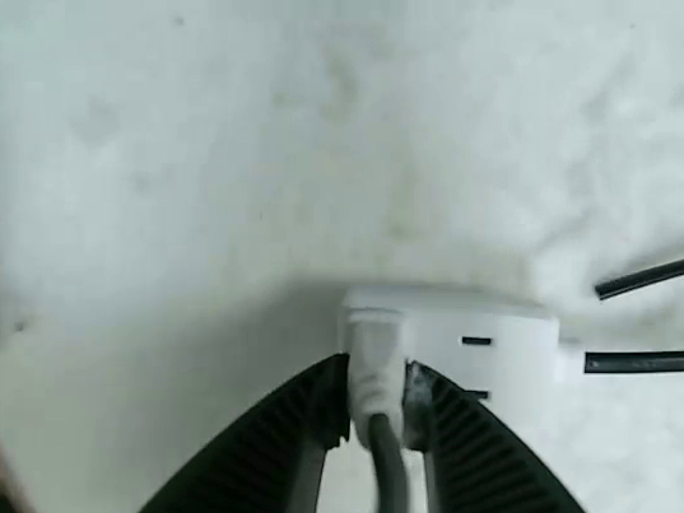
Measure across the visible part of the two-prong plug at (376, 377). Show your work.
Actual size: about 1.3 cm
Endpoints: (347, 379), (403, 377)
Apparent size = sqrt((403 - 347)^2 + (379 - 377)^2) = 56 px
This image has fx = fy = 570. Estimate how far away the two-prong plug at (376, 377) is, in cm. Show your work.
Distance = focal length * actual size / apparent size = 570 * 1.3 / 56 = 13.2 cm
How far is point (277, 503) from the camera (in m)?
0.09
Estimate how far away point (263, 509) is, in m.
0.09
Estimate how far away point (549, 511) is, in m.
0.09
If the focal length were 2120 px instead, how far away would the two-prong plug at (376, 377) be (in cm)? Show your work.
Distance = focal length * actual size / apparent size = 2120 * 1.3 / 56 = 49.2 cm
